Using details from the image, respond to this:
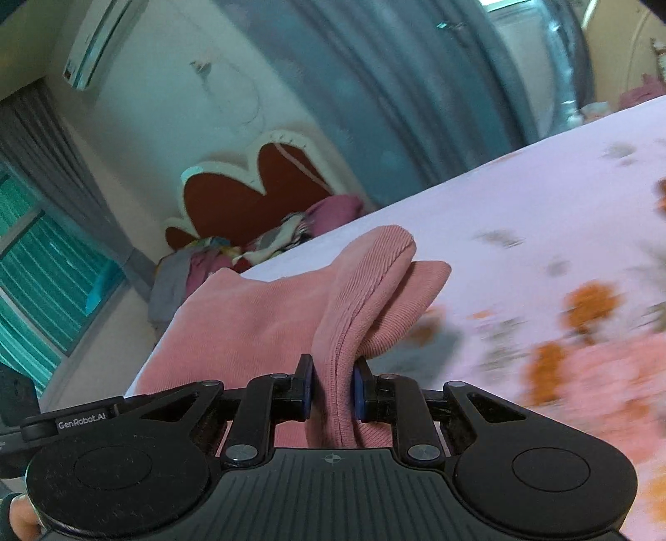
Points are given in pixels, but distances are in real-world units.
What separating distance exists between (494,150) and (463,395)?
129.6 cm

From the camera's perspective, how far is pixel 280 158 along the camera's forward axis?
4.631 feet

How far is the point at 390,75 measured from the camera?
97.6 centimetres

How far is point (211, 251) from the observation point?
168.4cm

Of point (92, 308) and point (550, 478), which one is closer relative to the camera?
point (550, 478)

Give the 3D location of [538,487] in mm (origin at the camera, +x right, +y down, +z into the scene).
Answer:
(39, 38, 39)

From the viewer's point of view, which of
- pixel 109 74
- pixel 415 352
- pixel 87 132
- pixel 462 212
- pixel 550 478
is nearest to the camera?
pixel 550 478

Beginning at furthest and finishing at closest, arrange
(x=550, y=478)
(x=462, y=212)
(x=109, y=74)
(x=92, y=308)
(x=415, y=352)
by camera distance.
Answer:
(x=92, y=308) > (x=109, y=74) > (x=462, y=212) > (x=415, y=352) > (x=550, y=478)

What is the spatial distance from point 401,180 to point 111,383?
207.3 cm

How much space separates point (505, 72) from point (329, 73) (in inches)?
26.86

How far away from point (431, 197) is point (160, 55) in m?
1.685

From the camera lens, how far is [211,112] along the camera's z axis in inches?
53.17

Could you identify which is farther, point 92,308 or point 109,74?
point 92,308

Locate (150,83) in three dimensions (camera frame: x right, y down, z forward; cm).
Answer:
(-103.9, -116.2, 126.2)

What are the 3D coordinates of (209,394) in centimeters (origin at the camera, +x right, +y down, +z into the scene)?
(-3.5, 3.1, 8.0)

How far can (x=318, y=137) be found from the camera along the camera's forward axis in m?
1.330

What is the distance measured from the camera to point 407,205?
1.645 feet

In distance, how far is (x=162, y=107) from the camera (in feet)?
4.512

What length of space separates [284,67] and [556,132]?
1.140 metres

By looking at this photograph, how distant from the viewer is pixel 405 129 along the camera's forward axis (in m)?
1.125

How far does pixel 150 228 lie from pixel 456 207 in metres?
2.266

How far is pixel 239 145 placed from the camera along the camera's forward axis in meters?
1.453

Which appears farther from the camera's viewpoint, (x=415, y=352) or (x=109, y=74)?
(x=109, y=74)
